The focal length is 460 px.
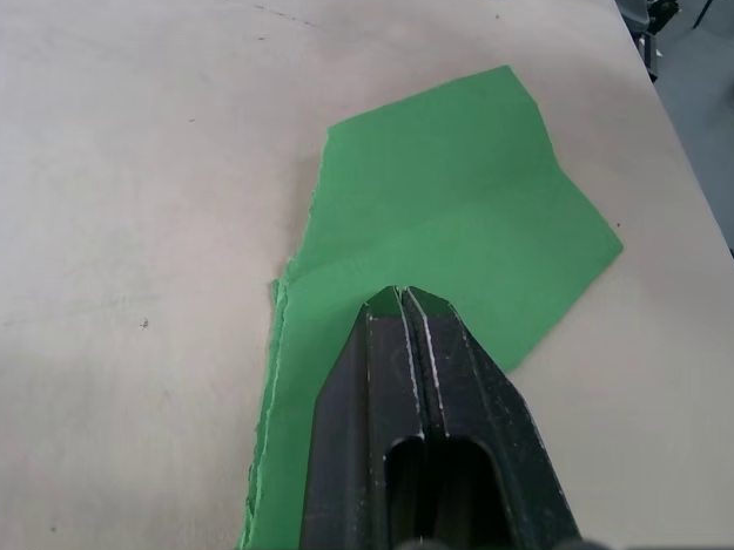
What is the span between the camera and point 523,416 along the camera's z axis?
0.206 ft

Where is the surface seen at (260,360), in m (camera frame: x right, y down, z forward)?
(-0.021, 0.017, 0.092)

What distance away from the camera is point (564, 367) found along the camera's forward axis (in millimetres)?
109

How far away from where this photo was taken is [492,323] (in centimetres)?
11.1

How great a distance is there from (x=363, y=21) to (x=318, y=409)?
0.154m

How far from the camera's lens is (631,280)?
131 millimetres

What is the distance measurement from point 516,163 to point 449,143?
2.2cm

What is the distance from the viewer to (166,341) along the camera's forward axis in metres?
0.090

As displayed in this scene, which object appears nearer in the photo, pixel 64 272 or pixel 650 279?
pixel 64 272

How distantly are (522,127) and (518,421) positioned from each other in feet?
0.379

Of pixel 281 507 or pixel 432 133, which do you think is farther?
pixel 432 133

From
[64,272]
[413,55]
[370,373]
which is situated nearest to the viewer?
[370,373]

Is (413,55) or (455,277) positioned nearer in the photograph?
(455,277)

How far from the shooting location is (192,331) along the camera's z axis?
0.093 meters

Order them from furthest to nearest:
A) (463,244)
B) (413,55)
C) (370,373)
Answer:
(413,55)
(463,244)
(370,373)

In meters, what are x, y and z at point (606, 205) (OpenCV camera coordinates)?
(0.076, -0.022, 0.146)

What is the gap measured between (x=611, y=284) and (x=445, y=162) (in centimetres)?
5.7

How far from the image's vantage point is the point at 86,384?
0.271ft

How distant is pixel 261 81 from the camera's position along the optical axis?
0.454ft

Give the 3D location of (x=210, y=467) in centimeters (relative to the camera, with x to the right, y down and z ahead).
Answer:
(-2.7, 3.4, 8.0)

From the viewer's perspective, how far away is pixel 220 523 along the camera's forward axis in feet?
0.251

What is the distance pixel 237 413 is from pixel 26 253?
0.054 meters

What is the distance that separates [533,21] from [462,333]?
20.3cm
